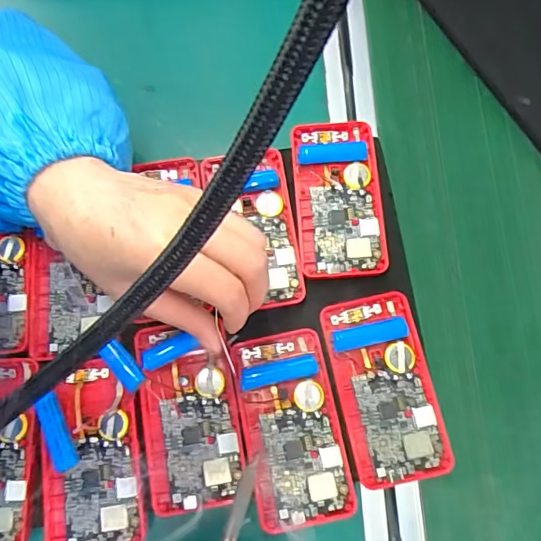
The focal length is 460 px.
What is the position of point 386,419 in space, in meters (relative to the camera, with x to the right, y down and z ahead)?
(0.078, 0.100, 0.309)

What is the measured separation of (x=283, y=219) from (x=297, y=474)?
177mm

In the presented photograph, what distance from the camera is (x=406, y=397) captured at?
0.31 metres

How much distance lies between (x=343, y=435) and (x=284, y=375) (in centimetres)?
5.5

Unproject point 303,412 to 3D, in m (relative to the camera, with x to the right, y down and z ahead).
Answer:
(0.022, 0.095, 0.311)

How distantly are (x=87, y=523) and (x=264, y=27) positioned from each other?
0.65 meters

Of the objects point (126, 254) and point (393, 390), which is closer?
point (126, 254)

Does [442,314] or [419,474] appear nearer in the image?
[419,474]

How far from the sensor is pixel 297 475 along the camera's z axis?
302 mm

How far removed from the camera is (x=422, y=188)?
381mm

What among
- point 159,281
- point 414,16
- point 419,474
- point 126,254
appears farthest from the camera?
point 414,16

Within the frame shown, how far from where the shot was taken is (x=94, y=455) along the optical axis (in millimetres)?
307

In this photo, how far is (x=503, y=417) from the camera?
0.33m

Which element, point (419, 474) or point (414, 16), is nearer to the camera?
point (419, 474)

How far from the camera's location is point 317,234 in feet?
1.12

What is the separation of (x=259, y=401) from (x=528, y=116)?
0.31 metres

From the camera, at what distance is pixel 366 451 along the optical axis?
305 mm

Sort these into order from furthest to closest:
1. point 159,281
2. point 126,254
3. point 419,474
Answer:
point 419,474 → point 126,254 → point 159,281

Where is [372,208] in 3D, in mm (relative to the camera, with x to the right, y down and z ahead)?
(76, -46, 346)

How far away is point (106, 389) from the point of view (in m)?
0.32

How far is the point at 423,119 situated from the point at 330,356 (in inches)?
8.39

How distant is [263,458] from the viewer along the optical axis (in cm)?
30.5

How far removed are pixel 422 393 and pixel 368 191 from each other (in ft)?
0.49
